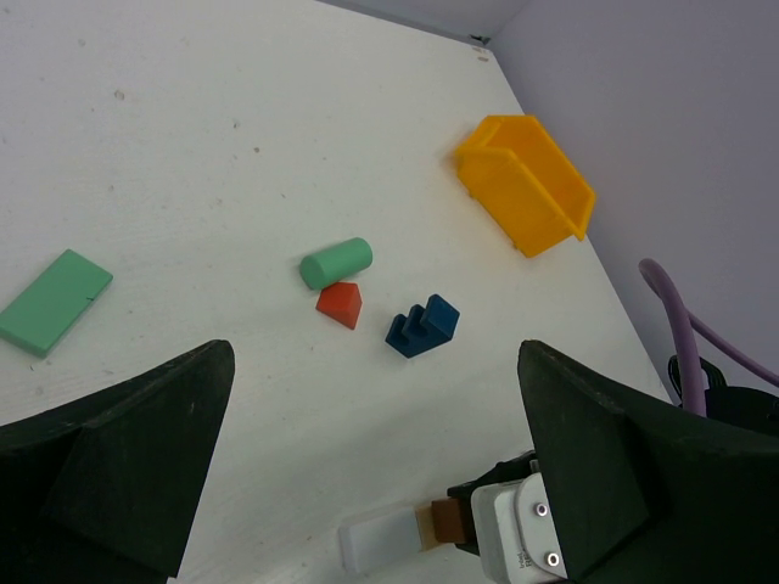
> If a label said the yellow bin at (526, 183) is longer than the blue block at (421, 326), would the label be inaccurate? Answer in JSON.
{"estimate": "no"}
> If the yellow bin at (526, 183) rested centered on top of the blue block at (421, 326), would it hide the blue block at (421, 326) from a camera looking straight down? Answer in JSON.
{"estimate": "yes"}
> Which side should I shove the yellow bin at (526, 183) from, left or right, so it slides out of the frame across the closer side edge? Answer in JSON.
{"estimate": "left"}
